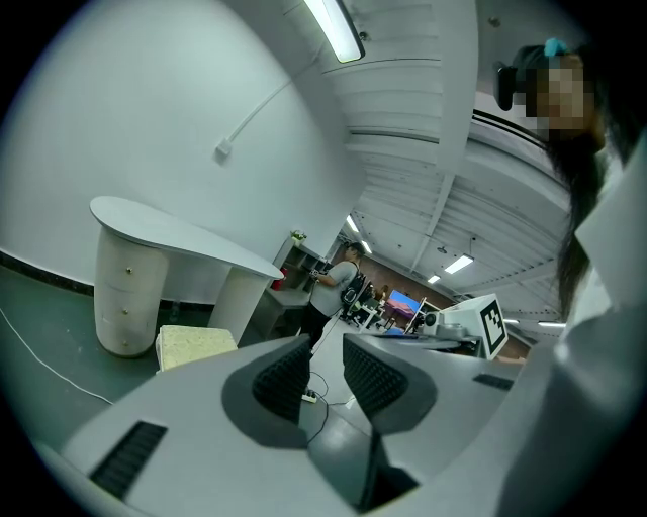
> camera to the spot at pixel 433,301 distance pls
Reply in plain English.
4.00 m, roughly.
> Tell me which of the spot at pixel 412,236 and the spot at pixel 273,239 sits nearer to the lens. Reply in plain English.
The spot at pixel 273,239, it seems.
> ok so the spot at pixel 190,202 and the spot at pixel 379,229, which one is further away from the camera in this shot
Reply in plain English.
The spot at pixel 379,229 is further away.
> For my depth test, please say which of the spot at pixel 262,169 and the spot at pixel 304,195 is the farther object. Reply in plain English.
The farther one is the spot at pixel 304,195.
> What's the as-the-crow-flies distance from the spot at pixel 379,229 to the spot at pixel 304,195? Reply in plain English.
Estimated: 2.67 m.
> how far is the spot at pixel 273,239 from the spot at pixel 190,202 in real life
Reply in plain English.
About 0.89 m.
